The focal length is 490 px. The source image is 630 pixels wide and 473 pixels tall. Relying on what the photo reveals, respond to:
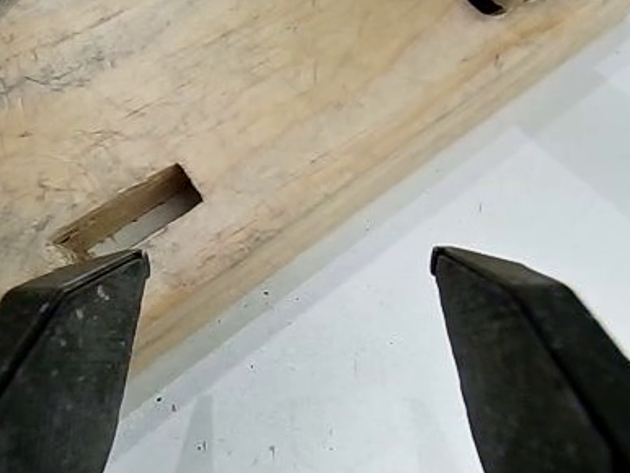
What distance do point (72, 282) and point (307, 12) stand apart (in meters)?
0.11

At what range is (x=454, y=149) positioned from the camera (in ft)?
0.52

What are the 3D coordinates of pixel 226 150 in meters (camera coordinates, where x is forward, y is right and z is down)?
(0.128, -0.023, -0.022)

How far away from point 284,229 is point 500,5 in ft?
0.31

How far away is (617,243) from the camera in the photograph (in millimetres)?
152

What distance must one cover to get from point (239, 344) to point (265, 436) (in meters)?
0.02

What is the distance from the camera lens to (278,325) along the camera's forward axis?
136 millimetres

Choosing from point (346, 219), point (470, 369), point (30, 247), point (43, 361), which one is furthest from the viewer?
point (346, 219)

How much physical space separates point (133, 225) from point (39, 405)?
0.07 m

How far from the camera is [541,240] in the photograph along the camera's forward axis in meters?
0.15

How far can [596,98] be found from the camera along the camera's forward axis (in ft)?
0.56

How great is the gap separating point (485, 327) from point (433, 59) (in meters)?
0.09

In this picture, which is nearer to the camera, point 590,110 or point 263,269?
point 263,269

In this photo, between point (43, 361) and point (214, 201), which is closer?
point (43, 361)

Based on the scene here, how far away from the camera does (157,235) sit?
0.12 m

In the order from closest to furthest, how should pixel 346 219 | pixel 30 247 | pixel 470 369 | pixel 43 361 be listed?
pixel 43 361 → pixel 470 369 → pixel 30 247 → pixel 346 219

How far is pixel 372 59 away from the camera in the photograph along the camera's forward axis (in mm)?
141

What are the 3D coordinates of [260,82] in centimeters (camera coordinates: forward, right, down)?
(13.6, -1.5, -4.3)

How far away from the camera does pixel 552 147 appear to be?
162mm

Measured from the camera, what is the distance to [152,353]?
0.13m

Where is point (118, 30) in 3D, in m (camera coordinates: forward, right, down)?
(0.140, -0.056, -0.059)

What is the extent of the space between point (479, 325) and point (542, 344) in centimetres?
1.8

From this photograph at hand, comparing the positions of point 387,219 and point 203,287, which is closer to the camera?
point 203,287
